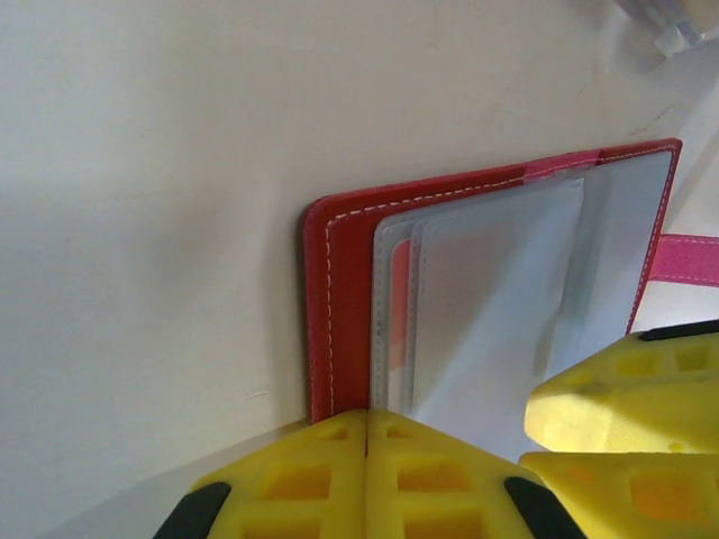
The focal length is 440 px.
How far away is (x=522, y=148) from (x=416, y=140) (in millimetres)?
38

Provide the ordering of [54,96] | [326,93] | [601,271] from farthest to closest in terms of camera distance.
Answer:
1. [601,271]
2. [326,93]
3. [54,96]

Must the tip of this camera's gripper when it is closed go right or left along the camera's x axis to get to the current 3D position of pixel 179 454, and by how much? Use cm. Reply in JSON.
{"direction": "left", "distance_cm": 3.1}

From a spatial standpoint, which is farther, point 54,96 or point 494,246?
point 494,246

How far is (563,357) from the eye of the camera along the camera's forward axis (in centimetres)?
15.7

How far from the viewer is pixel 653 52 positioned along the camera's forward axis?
0.450 feet

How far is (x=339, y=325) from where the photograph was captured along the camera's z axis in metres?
0.081

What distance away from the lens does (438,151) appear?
89 mm

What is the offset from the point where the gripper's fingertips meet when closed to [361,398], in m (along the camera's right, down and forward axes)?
(-0.001, -0.008, -0.003)

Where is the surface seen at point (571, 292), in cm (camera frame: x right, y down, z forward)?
(7.0, 0.8, 14.6)

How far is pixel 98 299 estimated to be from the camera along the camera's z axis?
0.057 meters

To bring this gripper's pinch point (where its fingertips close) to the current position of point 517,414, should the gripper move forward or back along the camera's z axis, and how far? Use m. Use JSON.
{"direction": "forward", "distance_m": 0.050}

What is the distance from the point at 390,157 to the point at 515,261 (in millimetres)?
51

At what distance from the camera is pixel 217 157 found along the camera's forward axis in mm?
61

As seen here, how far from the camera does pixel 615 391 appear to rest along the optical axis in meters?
0.106

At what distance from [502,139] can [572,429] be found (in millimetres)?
76

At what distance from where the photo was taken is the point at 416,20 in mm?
76

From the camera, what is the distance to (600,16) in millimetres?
112

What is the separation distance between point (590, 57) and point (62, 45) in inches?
4.68

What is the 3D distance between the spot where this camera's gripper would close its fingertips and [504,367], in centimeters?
5.4

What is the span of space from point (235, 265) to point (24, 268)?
2.6 cm

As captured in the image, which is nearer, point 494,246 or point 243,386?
point 243,386

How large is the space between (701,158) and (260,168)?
8.77 inches

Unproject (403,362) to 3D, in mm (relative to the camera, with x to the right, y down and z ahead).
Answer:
(9, 20, 96)

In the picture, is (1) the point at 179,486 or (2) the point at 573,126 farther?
(2) the point at 573,126

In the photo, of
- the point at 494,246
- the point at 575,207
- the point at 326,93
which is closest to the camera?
the point at 326,93

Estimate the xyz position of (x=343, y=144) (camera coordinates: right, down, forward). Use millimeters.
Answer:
(-3, -21, 74)
